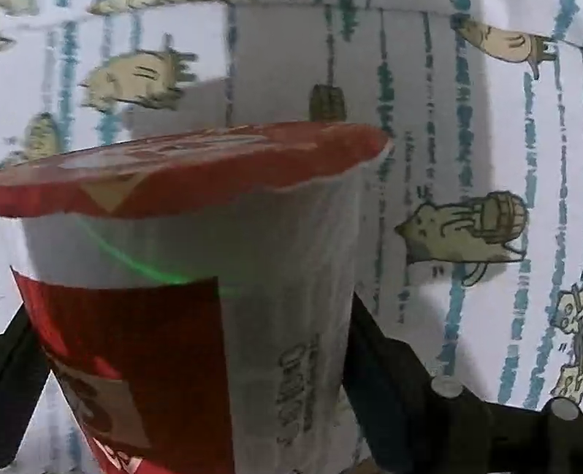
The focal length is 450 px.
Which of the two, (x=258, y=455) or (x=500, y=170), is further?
(x=500, y=170)

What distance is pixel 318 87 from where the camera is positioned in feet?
0.494

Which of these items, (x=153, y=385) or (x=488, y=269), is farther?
(x=488, y=269)

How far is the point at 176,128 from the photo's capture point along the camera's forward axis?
6.03 inches

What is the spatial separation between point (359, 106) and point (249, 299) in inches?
4.34

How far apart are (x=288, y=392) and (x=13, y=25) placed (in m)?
0.174

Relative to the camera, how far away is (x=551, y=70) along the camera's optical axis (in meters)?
0.148

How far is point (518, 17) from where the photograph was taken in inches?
5.45

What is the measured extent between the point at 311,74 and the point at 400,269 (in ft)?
0.248

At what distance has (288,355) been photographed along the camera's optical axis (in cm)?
6.9

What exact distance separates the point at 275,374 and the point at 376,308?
9.8 cm

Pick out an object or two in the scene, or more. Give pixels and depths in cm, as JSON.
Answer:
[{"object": "red-and-white noodle cup", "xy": [193, 332], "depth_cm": 5.9}]

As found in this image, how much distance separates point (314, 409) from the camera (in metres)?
0.082

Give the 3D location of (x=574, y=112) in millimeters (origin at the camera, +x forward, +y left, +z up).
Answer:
(150, -117, 43)

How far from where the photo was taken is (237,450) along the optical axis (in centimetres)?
7.4

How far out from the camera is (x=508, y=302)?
0.526ft

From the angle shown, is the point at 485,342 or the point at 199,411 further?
the point at 485,342

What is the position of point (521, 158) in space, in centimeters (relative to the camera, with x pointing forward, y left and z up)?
(15.3, -8.9, 2.6)
